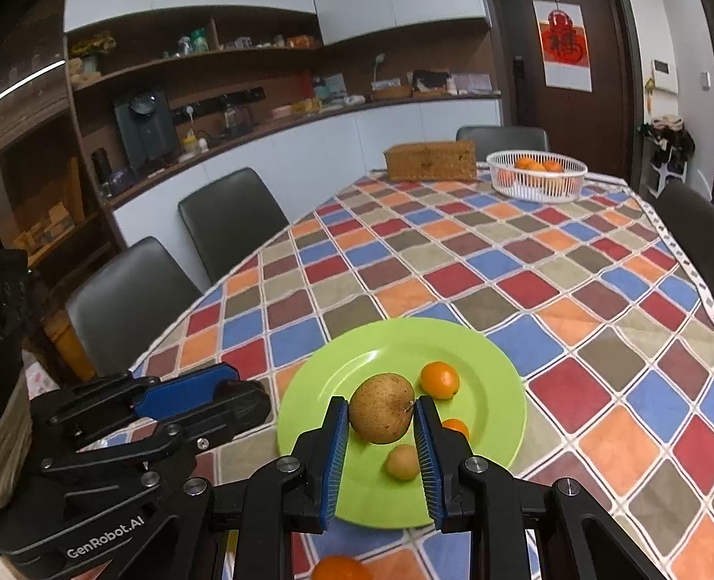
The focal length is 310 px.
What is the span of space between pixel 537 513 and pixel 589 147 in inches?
94.20

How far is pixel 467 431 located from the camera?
0.699 ft

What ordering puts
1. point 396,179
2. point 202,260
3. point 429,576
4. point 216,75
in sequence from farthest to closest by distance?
point 216,75 > point 202,260 > point 396,179 > point 429,576

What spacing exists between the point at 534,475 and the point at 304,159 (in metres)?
1.561

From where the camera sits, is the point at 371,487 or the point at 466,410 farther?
the point at 466,410

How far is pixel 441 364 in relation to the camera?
0.862 feet

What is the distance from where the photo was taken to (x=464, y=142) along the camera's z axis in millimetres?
813

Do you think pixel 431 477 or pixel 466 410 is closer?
pixel 431 477

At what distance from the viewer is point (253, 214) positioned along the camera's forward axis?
1106 millimetres

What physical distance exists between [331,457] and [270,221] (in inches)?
45.78

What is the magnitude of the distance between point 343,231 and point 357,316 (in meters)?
0.292

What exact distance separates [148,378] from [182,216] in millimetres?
970

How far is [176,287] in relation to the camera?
2.626 feet

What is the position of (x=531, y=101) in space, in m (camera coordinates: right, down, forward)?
(1.129, -1.319, 1.601)

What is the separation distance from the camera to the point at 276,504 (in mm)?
59

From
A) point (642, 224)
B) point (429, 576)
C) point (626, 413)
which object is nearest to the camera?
point (429, 576)

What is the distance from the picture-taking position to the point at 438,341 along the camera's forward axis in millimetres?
308

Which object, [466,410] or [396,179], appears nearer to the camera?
[466,410]

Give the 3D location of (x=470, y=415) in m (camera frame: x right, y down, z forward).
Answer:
(0.096, 0.106, 0.240)

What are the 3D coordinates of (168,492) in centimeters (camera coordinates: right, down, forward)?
(-5.9, 5.9, 6.8)

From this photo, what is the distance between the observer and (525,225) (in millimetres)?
518

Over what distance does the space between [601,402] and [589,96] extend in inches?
88.13

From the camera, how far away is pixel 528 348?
0.951 feet
